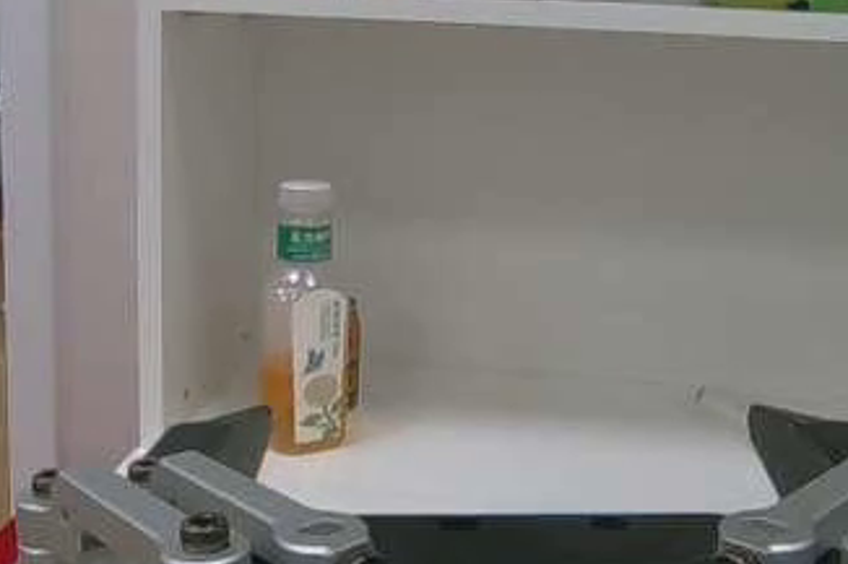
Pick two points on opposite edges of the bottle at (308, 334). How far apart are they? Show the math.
True size ≈ 20.4 cm
Endpoints: (308, 180), (308, 450)
Size in pixels = 450 - 180 = 270 px
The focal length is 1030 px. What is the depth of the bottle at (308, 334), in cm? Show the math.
Distance = focal length * true size / size in pixels = 1030 * 20.4 / 270 = 77.8 cm
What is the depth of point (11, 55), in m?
0.69
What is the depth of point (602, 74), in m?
0.93
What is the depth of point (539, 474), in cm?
76.4
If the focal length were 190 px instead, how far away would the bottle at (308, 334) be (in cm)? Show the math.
Distance = focal length * true size / size in pixels = 190 * 20.4 / 270 = 14.4 cm
